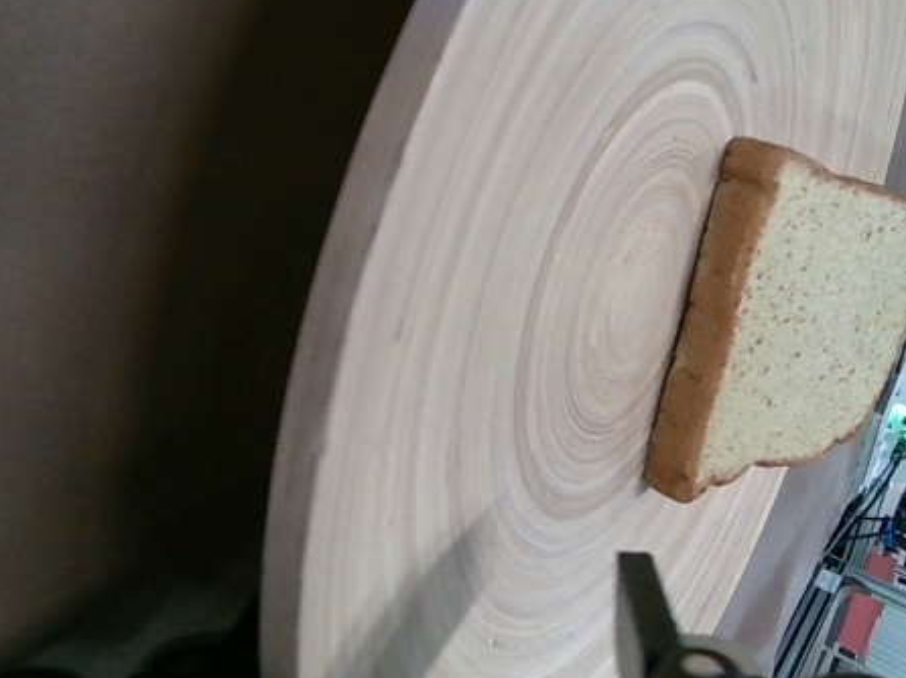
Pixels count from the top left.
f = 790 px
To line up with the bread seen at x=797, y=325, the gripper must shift right.
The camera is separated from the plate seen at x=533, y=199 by 149 mm.
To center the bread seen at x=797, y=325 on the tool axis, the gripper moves 104 mm right and 41 mm up.
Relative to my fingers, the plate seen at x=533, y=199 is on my right.
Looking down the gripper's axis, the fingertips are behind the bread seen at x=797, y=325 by 108 mm.
